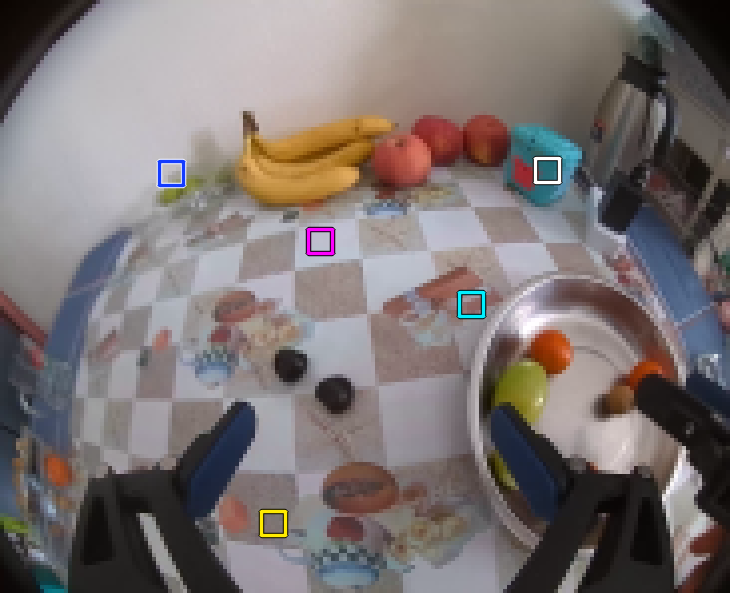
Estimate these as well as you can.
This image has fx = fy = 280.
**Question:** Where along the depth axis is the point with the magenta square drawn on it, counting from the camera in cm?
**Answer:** 28.3

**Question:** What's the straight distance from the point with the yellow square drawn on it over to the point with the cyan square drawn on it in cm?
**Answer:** 23.8

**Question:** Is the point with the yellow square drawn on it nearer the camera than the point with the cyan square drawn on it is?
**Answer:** Yes.

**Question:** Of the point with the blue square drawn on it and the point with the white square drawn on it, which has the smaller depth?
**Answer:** point with the white square drawn on it

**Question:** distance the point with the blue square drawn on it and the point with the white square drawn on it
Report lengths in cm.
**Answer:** 58.9

